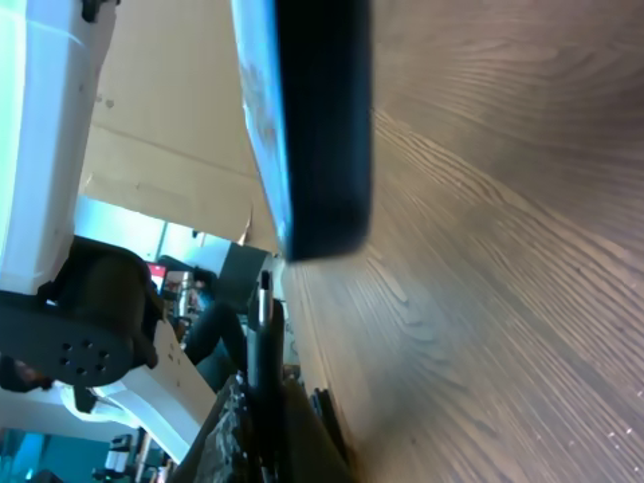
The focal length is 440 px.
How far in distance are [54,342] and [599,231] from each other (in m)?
0.38

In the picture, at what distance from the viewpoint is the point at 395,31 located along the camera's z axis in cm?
75.7

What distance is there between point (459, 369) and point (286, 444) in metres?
0.38

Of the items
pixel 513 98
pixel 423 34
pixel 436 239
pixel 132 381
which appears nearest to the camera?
pixel 132 381

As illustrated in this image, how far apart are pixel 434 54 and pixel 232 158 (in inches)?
17.45

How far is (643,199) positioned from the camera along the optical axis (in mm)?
303

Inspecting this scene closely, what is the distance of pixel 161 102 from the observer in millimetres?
829

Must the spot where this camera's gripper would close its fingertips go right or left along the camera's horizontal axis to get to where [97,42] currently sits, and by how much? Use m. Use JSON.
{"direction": "left", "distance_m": 0.104}

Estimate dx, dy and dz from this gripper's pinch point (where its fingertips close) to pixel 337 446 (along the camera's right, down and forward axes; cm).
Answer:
(2.9, 22.8, 46.9)

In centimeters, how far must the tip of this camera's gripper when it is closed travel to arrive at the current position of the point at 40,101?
20.5

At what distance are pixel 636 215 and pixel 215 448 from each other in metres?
0.33

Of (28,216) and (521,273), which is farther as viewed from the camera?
(521,273)

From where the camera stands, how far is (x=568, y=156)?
36.6 cm

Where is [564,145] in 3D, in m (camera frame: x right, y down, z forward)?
(0.194, -0.077, 0.371)

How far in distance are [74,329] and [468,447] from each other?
0.32m

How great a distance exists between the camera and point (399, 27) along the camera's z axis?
29.29 inches

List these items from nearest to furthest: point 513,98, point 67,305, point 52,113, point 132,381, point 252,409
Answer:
point 252,409 → point 52,113 → point 67,305 → point 132,381 → point 513,98

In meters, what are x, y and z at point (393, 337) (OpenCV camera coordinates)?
(0.081, 0.111, 0.517)

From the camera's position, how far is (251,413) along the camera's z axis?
0.07m

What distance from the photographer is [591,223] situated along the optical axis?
33.2 cm

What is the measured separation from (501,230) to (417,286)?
12.3 cm

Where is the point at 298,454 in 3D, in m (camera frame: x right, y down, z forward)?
(-0.003, 0.030, 0.061)

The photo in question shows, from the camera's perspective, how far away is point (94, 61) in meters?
0.21

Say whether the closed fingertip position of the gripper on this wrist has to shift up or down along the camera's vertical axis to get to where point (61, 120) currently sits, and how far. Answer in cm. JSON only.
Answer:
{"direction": "up", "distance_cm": 9.9}

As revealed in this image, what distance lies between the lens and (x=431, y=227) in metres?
0.51

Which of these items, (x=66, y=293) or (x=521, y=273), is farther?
(x=521, y=273)

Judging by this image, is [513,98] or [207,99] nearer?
[513,98]
